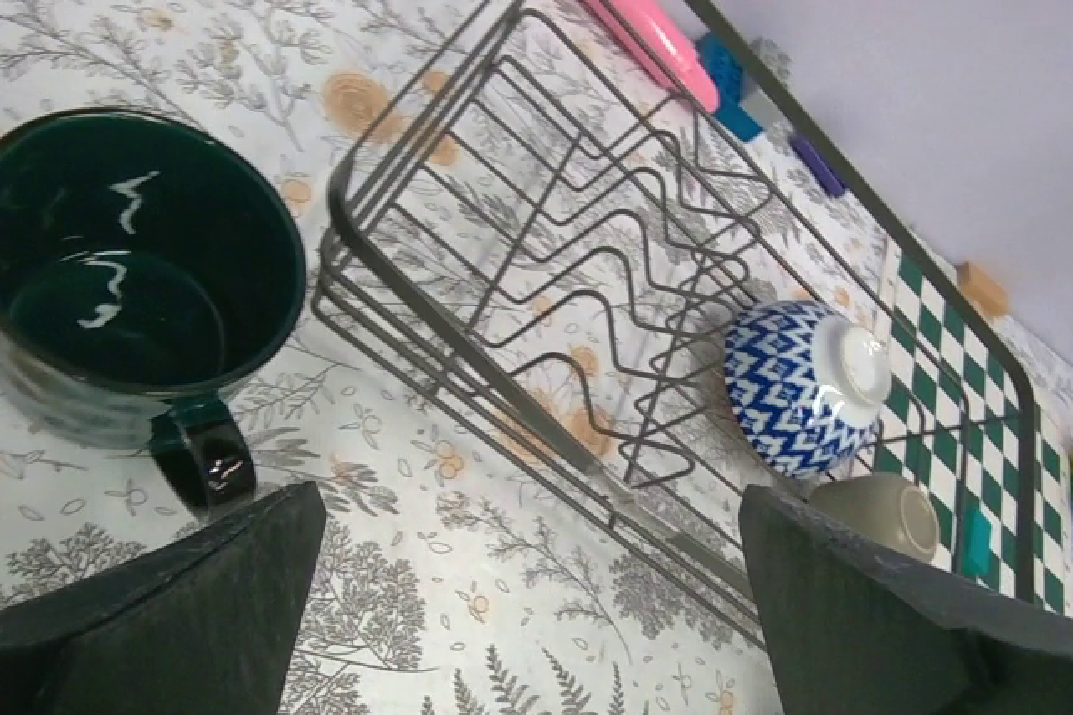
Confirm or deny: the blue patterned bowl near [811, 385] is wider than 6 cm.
Yes.
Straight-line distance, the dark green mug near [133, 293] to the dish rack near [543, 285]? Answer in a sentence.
Measured point to point, the dark green mug near [133, 293] and the dish rack near [543, 285] are 20.4 cm apart.
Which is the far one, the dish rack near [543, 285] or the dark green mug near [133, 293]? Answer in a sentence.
Between the dish rack near [543, 285] and the dark green mug near [133, 293], the object deeper in the scene is the dish rack.
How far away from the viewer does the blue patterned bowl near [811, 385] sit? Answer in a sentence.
From the viewpoint of this photo, the blue patterned bowl near [811, 385] is 40.6 cm away.
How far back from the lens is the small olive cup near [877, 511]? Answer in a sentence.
From where the picture was taken, the small olive cup near [877, 511] is about 40.6 cm away.
